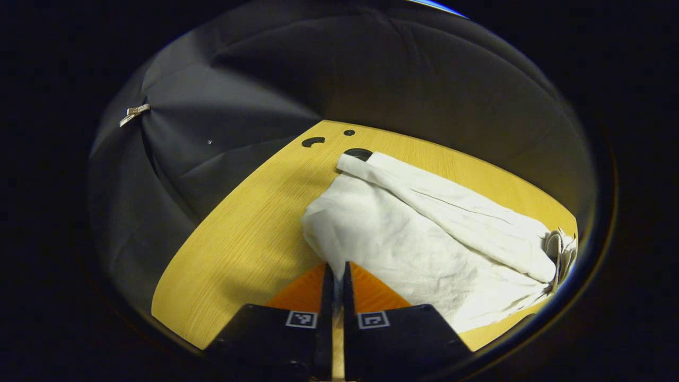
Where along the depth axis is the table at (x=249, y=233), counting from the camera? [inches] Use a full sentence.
From the viewpoint of this photo, the table at (x=249, y=233) is 6.7 inches away.

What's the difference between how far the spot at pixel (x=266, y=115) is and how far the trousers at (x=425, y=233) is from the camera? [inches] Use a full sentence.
Along the depth axis, the spot at pixel (x=266, y=115) lies beyond the trousers at (x=425, y=233) by 6.7 inches.

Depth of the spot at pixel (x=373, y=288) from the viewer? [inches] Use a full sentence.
The distance between the lens and the spot at pixel (x=373, y=288) is 3.6 inches.

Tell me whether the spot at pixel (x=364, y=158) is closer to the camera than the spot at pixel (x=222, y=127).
yes

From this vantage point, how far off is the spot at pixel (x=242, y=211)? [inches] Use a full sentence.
Measured from the camera, the spot at pixel (x=242, y=211) is 7.6 inches away.

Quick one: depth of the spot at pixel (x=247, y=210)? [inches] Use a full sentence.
The spot at pixel (x=247, y=210) has a depth from the camera of 7.6 inches.

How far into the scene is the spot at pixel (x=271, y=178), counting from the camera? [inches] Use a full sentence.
The estimated depth of the spot at pixel (x=271, y=178) from the camera is 9.2 inches.

